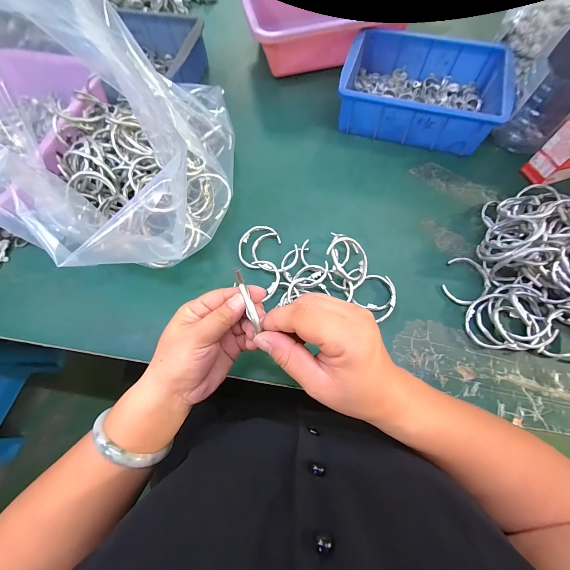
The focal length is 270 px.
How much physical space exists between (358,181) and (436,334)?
9.90 inches

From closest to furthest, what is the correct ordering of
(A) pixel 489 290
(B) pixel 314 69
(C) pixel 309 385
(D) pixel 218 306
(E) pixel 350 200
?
(C) pixel 309 385 → (D) pixel 218 306 → (A) pixel 489 290 → (E) pixel 350 200 → (B) pixel 314 69

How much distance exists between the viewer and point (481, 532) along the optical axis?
15.3 centimetres

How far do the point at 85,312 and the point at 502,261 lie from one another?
52.9cm

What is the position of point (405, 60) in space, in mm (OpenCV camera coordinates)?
(210, -390, 468)

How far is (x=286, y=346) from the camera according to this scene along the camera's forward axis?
184mm

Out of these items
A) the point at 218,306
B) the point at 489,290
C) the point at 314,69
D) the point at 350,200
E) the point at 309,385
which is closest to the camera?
the point at 309,385

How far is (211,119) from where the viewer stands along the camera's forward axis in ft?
1.387

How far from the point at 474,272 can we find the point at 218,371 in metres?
0.345

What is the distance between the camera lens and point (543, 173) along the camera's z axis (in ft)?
1.266

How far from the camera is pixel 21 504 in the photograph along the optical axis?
21.3cm

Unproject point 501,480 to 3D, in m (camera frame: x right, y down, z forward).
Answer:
(0.161, 0.145, 0.200)

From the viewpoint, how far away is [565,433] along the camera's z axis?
0.941 feet

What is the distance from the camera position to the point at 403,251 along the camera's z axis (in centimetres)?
37.3

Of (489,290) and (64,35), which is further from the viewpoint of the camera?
(489,290)

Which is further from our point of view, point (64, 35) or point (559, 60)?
point (559, 60)

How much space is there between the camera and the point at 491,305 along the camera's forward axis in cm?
33.2

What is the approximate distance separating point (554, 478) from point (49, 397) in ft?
4.579

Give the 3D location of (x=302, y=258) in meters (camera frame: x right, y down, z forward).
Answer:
(0.024, -0.036, 0.368)

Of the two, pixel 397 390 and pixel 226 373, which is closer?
pixel 397 390

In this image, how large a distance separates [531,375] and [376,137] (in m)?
0.398

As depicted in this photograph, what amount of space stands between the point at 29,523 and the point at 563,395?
1.685 ft

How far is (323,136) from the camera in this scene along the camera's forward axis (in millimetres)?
460
